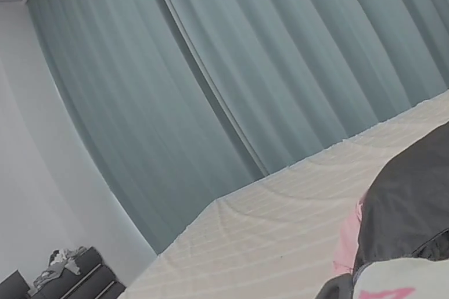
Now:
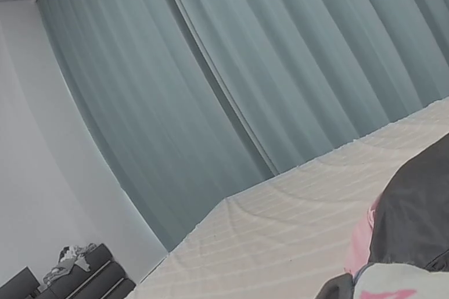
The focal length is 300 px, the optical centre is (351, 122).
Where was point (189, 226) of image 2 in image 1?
[179, 228]
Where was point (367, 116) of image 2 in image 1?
[356, 116]
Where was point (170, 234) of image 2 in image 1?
[159, 239]
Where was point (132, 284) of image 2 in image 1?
[122, 287]
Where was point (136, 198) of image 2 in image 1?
[126, 201]
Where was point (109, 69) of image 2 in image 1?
[99, 71]
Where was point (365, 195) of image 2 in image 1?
[354, 192]
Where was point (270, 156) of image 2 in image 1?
[260, 156]
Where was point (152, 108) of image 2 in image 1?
[142, 110]
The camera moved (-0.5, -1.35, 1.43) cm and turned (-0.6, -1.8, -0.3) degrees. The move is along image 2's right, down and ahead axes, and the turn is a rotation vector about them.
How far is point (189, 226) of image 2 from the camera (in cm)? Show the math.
Match in image 1: (179, 228)
Lens distortion: too large to triangulate
Estimated depth ≈ 218.5 cm
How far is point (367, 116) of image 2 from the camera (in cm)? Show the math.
Match in image 1: (356, 116)
Lens distortion: small
Corrected for the turn = (356, 116) rotated by (0.6, 1.8, 0.3) degrees = (365, 113)
Disparity in y = 113 − 116 = -3 px, too small to triangulate
Estimated depth ≈ 166.7 cm
